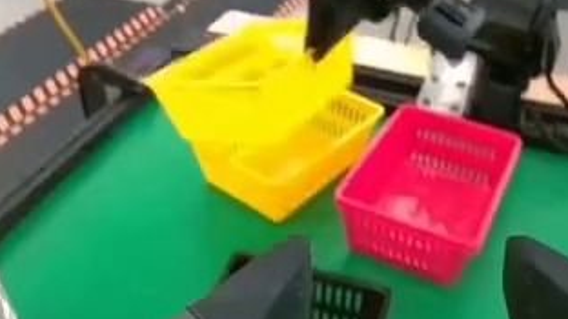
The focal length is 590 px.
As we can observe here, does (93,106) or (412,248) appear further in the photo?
(93,106)

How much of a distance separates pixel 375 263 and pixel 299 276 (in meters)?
0.39

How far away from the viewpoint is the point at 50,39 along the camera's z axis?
255.0cm

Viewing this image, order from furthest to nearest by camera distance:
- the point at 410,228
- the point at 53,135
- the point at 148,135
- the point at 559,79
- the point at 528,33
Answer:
the point at 53,135
the point at 559,79
the point at 148,135
the point at 528,33
the point at 410,228

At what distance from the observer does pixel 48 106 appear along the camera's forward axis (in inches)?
84.56

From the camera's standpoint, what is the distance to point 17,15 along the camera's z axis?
2.73 m

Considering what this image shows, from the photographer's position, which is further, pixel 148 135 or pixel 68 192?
pixel 148 135

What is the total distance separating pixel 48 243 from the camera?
493mm

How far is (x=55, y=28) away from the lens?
2627 mm

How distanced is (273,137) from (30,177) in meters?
0.21

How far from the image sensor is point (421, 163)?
1.840ft

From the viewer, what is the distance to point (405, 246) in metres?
0.44

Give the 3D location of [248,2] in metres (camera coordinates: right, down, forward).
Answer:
(-0.160, -0.754, 2.890)

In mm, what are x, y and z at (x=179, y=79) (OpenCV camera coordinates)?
(-81, -64, 482)

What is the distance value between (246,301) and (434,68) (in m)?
0.66

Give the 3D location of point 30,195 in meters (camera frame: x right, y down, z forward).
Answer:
(-0.210, 0.031, 0.519)

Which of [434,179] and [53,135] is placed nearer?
[434,179]

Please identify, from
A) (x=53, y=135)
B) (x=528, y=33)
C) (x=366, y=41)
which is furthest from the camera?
(x=53, y=135)

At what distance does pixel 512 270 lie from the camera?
0.315 feet

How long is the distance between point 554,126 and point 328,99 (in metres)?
0.26

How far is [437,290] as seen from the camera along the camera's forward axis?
44.6 centimetres

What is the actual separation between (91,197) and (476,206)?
0.34m

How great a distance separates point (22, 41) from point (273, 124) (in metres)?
2.35
